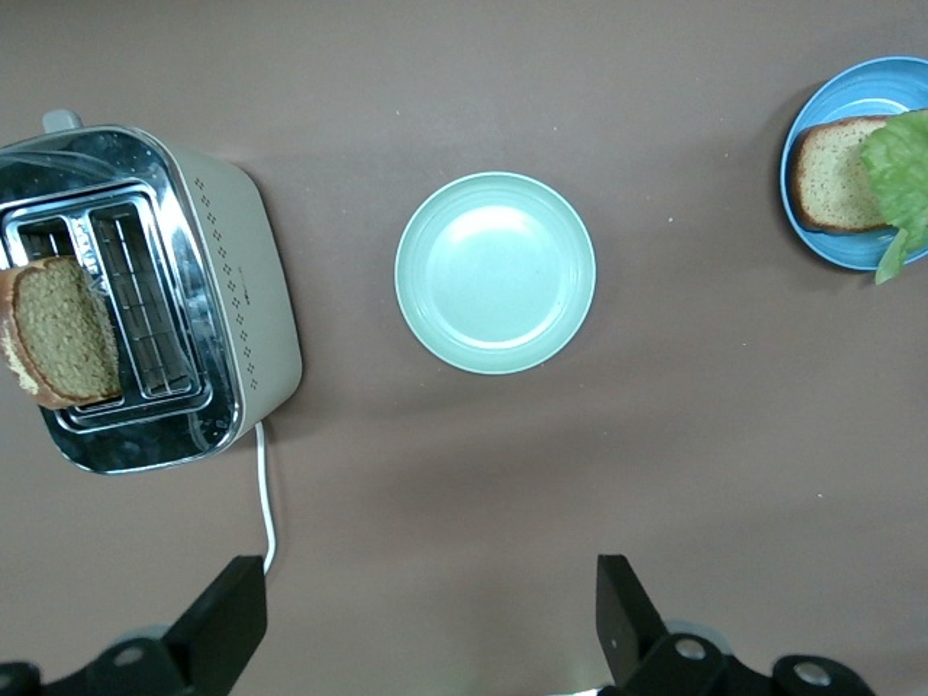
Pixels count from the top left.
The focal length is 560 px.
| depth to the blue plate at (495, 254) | 57.0 cm. |
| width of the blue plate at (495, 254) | 19.9 cm. |
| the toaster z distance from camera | 39.4 cm. |
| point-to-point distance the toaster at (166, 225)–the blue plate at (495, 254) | 29.8 cm. |
